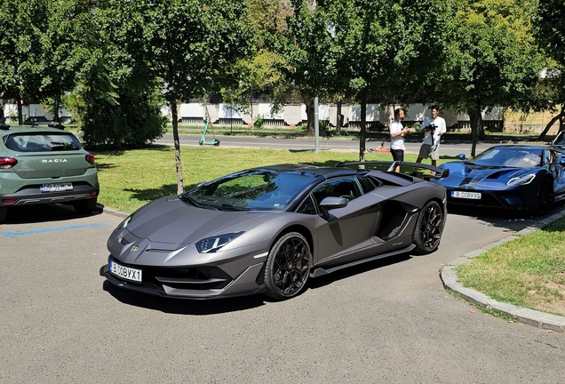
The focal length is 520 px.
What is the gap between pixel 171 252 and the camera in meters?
4.80

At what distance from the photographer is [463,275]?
5938 millimetres

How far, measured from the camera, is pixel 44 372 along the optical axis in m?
3.78

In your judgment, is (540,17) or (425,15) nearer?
(540,17)

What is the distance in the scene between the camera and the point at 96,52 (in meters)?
15.0

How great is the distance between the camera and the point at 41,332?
14.7 feet

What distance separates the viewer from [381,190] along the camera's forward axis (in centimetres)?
654

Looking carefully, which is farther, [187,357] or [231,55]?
[231,55]

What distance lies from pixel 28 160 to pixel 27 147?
371mm

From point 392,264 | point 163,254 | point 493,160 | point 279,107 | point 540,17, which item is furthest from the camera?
point 279,107

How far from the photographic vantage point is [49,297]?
5.40 metres

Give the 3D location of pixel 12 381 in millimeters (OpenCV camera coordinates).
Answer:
(-1870, 1316, 3635)

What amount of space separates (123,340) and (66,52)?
41.1ft

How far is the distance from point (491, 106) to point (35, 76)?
53.2 ft

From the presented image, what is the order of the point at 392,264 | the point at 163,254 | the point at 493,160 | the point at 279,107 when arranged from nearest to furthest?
1. the point at 163,254
2. the point at 392,264
3. the point at 493,160
4. the point at 279,107

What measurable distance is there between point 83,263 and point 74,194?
3099 millimetres

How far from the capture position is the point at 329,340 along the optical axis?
435 centimetres

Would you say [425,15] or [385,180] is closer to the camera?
[385,180]

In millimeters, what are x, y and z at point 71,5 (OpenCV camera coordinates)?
(-6308, -5564, 15664)

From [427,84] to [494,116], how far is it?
119 ft

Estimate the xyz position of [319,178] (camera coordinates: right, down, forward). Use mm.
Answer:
(424, -158, 6020)

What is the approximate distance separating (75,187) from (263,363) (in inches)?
264

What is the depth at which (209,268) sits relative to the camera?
470 centimetres
